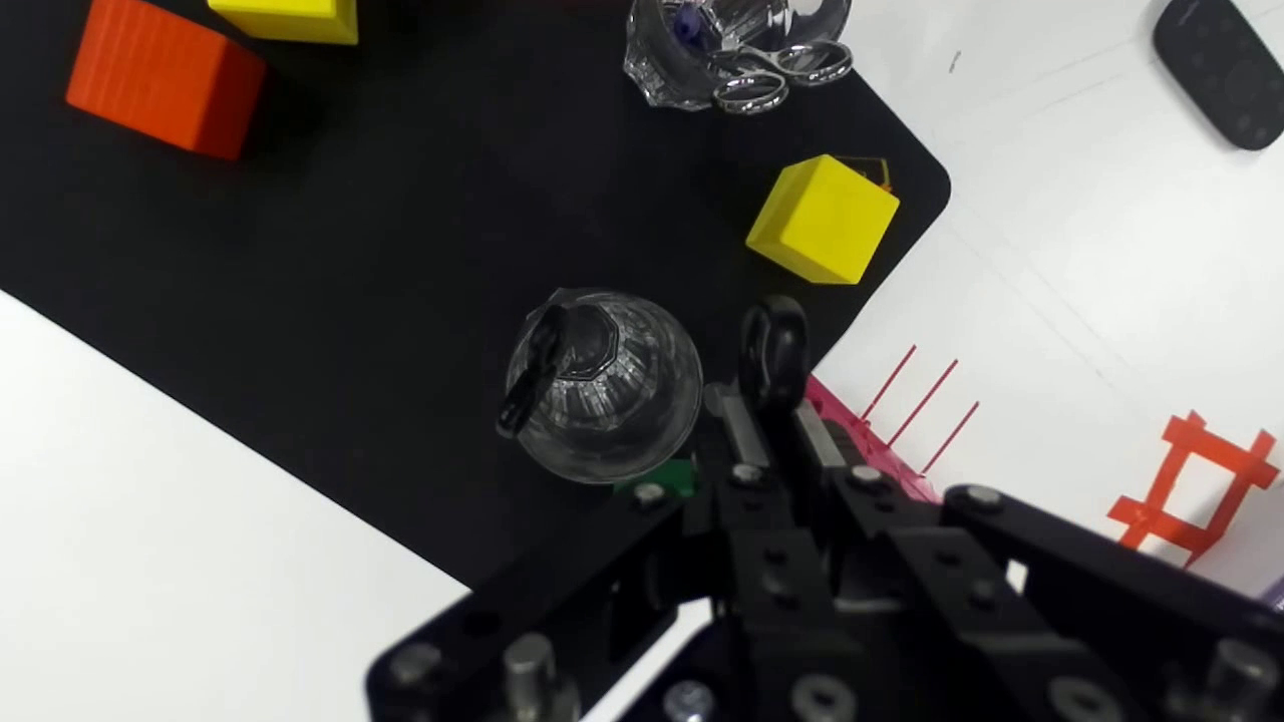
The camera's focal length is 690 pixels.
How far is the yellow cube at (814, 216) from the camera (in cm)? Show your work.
Real size ≈ 6.3 cm
Opposite edges: (771, 193), (876, 248)
Apparent size = sqrt((876 - 771)^2 + (248 - 193)^2) = 119 px
Depth = focal length * real size / apparent size = 690 * 6.3 / 119 = 36.5 cm
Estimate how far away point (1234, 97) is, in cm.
42.8
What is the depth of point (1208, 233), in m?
0.45
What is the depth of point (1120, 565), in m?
0.10
